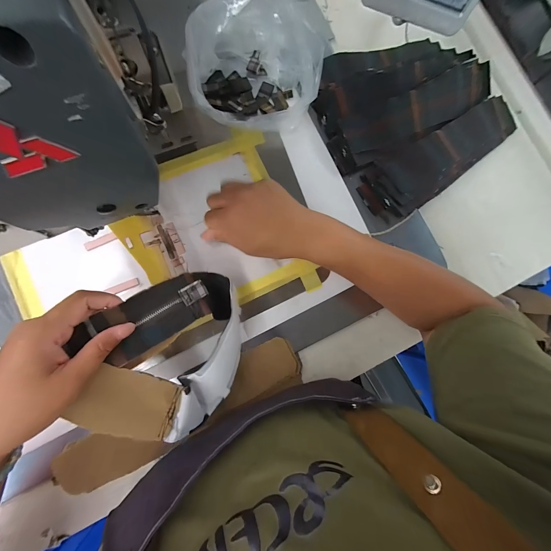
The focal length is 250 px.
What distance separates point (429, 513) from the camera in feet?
0.484

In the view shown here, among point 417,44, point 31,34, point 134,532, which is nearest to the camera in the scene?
point 31,34

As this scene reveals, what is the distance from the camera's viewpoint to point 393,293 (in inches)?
11.31

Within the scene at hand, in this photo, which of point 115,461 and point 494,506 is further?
point 115,461

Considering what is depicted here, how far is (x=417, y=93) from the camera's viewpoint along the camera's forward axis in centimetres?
37.7

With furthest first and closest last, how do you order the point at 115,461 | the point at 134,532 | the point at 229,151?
the point at 229,151 > the point at 115,461 > the point at 134,532

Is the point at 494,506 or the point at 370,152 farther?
the point at 370,152

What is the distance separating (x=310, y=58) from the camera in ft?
1.081

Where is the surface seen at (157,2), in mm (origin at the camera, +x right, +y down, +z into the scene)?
(-184, -426, 384)

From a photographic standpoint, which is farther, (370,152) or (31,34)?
(370,152)

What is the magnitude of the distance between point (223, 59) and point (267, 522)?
55.9 centimetres

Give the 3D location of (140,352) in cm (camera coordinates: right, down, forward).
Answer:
(-12.8, 7.3, 23.3)

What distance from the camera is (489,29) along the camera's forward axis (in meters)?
0.454

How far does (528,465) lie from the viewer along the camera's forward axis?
145 millimetres

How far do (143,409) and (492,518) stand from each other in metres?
0.268

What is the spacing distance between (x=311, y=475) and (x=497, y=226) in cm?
44.9

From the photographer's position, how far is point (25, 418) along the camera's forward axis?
18.2cm

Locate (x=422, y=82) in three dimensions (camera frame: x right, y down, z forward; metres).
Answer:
(0.226, -0.297, 0.377)

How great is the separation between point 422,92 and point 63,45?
0.457 m

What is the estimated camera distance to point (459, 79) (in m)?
0.396

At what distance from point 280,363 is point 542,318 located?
55.2 centimetres

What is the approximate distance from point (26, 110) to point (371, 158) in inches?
14.93

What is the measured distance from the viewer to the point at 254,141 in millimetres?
366
